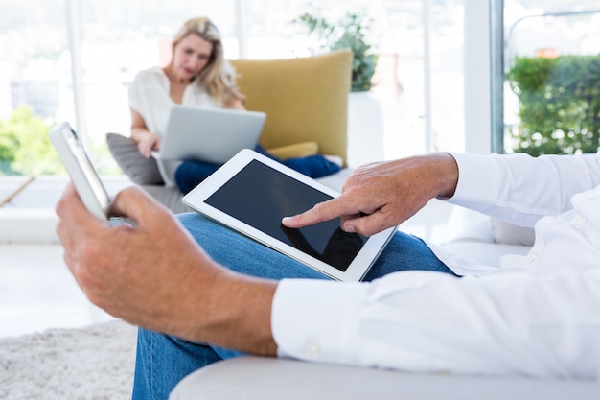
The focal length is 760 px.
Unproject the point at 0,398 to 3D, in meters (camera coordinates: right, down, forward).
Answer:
(-0.69, 0.46, 1.75)

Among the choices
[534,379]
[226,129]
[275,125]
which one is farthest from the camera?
[275,125]

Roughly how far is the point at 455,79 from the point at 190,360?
4.22 m

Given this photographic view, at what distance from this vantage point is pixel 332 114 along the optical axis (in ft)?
10.8

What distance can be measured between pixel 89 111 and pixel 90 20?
2.02 feet

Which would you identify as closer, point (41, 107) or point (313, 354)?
point (313, 354)

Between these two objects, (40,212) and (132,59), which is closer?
(40,212)

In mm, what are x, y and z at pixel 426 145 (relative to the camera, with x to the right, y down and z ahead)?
(808, -350, 4863)

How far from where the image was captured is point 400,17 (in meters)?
4.87

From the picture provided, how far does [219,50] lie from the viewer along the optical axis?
327cm

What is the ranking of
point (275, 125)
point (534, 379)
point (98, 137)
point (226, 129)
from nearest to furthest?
point (534, 379) < point (226, 129) < point (275, 125) < point (98, 137)

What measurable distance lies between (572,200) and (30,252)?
305 centimetres

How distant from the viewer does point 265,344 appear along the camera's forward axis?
604 millimetres

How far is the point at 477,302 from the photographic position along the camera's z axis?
0.58m

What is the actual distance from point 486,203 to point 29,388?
1.23 m

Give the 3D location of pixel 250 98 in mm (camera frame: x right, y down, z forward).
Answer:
(-218, -449, 3352)

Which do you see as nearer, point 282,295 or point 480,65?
point 282,295

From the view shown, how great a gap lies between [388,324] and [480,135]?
3.40 meters

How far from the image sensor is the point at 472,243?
5.63ft

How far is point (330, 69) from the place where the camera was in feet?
10.8

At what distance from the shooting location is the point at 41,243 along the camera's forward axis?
148 inches

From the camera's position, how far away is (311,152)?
123 inches

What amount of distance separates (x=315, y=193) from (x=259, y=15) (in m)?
4.24
